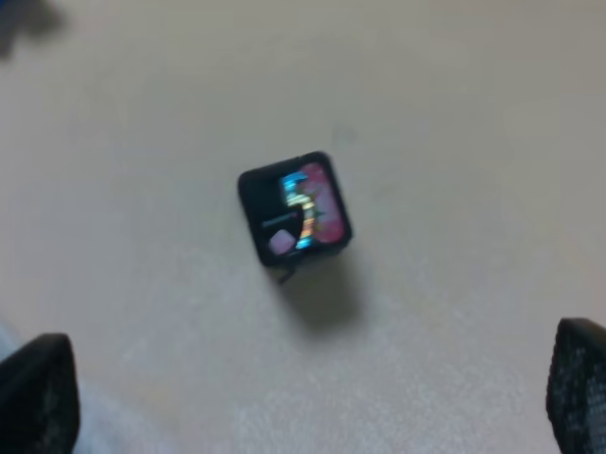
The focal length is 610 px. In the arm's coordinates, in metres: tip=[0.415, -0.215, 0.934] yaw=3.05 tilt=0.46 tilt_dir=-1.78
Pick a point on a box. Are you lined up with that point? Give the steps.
Box: at (295, 210)
Where the gripper would land: (282, 293)
Offset right in the picture ≈ 0.002 m
Offset up in the picture ≈ 0.039 m
Picture right, in the arm's axes = (cos(yaw), sin(yaw)) = (cos(3.05), sin(3.05)) = (-0.996, 0.091)
Picture up, in the arm's axes = (-sin(yaw), cos(yaw)) = (-0.091, -0.996)
Move = offset right × picture right + offset up × picture up = 0.002 × (-0.996, 0.091) + 0.039 × (-0.091, -0.996) = (-0.006, -0.039) m
Goal = tip + move = (0.415, -0.215) + (-0.006, -0.039) = (0.409, -0.254) m
Distance to move = √((-0.006)² + (-0.039)²) = 0.039 m
Lined up (within 0.02 m)? 0.039 ≥ 0.02, so no
